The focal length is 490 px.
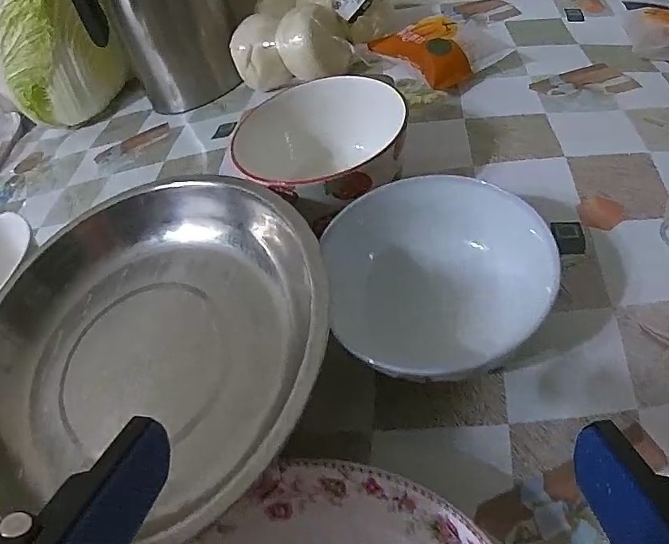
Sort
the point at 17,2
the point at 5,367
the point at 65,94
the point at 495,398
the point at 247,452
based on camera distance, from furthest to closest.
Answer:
1. the point at 65,94
2. the point at 17,2
3. the point at 5,367
4. the point at 495,398
5. the point at 247,452

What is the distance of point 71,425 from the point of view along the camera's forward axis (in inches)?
9.54

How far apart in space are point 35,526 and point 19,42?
0.557 meters

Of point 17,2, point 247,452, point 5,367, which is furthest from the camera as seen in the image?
point 17,2

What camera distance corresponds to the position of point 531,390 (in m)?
0.222

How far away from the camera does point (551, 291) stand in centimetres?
19.3

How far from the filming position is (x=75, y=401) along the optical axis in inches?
9.96

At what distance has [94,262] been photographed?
11.99 inches

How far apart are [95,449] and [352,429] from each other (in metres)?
0.139

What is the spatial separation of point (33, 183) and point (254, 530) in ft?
1.585

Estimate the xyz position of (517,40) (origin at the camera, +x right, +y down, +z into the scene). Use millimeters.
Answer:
(182, -237, 432)

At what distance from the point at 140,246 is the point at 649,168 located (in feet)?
1.163

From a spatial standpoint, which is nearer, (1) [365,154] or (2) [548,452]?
(2) [548,452]

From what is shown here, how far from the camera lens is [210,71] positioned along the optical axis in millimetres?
471

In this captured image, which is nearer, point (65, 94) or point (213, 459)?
point (213, 459)

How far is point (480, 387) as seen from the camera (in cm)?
23.1

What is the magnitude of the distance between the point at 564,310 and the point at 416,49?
10.36 inches

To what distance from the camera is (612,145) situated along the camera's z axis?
30.8 cm

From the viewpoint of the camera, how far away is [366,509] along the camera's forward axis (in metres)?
0.195

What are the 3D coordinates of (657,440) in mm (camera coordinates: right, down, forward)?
(153, 81, 186)

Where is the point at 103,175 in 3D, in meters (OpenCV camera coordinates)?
(-0.234, -0.097, 0.447)

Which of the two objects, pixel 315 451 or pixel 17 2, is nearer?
pixel 315 451

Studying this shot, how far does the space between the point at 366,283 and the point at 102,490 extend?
0.187 meters
